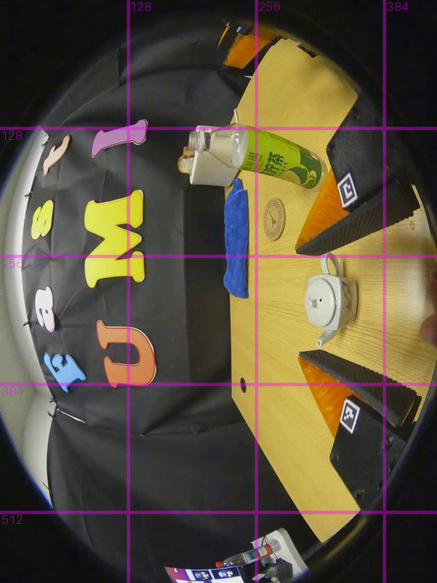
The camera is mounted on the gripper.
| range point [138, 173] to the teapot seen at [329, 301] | 29.3 in |
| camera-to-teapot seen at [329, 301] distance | 5.7 in |
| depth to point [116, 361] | 26.2 in |
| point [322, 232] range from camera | 3.9 in |
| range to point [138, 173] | 21.8 in |
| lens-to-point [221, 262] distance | 26.6 in |
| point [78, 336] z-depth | 24.6 in |
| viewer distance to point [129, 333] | 25.9 in |
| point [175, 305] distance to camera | 25.8 in |
